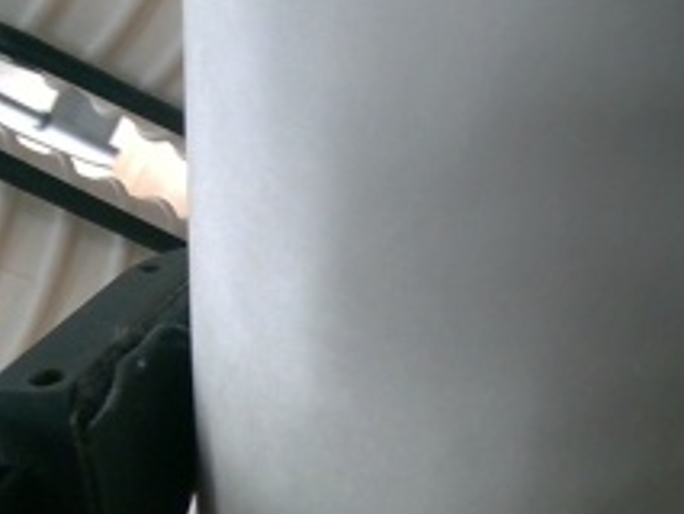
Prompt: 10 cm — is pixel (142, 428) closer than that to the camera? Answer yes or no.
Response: yes

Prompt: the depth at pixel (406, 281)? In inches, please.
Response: 1.9 in or so.

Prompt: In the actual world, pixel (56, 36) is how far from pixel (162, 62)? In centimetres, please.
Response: Around 2.4 cm, point to point.

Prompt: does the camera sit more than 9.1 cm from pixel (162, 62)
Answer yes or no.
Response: yes

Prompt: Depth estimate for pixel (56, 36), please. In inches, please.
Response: Depth: 7.3 in.

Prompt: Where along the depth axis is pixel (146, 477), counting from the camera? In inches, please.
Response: Depth: 3.1 in.

